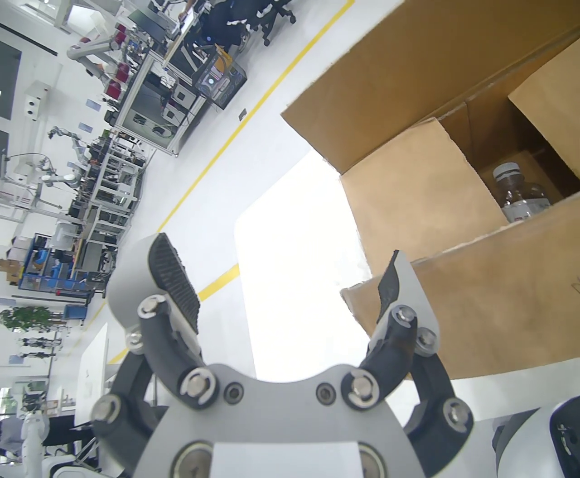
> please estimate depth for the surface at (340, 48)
About 151.8 cm.
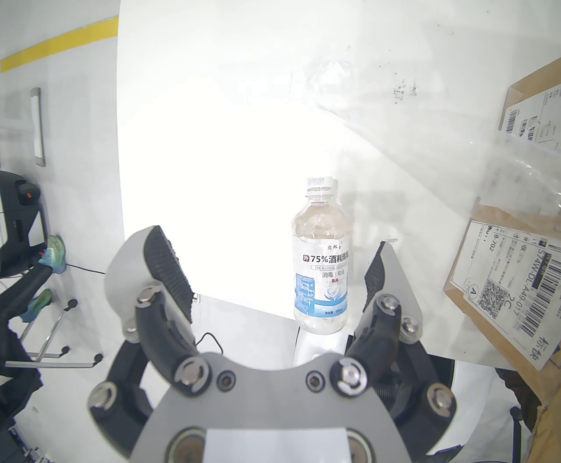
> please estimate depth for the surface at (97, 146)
About 111.1 cm.
